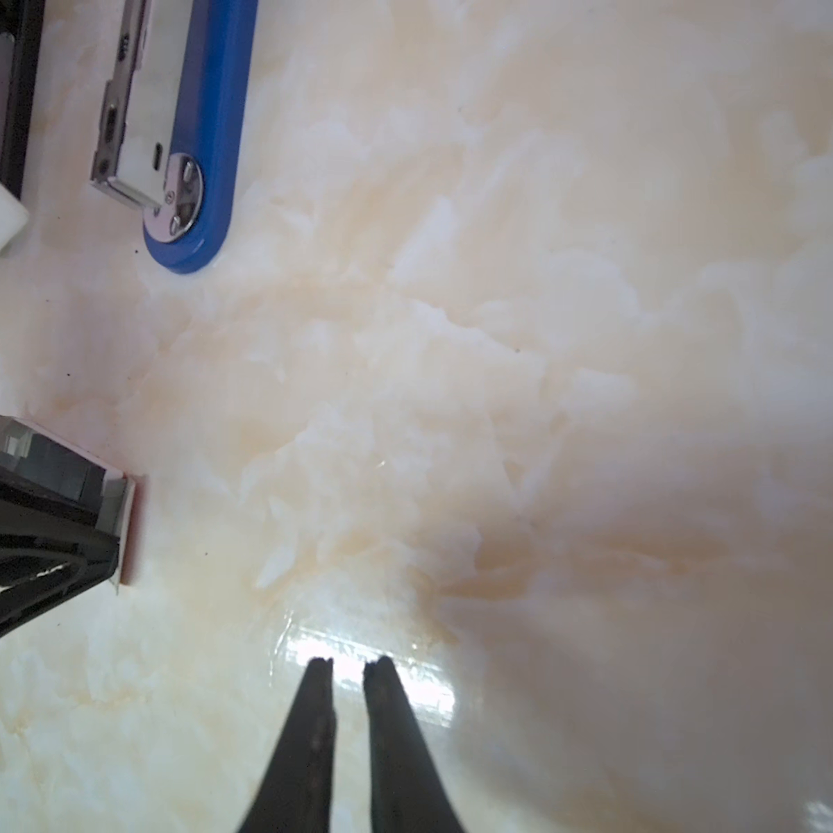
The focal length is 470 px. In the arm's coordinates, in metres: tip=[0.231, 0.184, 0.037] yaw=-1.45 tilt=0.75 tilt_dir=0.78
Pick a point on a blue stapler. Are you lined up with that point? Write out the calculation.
Blue stapler: at (172, 108)
Spot straight below the gripper: (400, 635)
Gap right in the image ≈ -0.066 m
Gap up in the image ≈ 0.147 m
Image right, in the arm's axes = (cos(yaw), sin(yaw)) = (cos(-1.45), sin(-1.45)) = (0.121, -0.993)
Image up, in the arm's axes = (-sin(yaw), cos(yaw)) = (0.993, 0.121)
Move = gap right × image right + gap up × image up = -0.066 × (0.121, -0.993) + 0.147 × (0.993, 0.121) = (0.138, 0.083) m
New position = tip + move = (0.231, 0.184) + (0.138, 0.083) = (0.369, 0.267) m
Length of the move = √(0.138² + 0.083²) = 0.161 m
Lined up (within 0.02 m)? 0.161 ≥ 0.02, so no
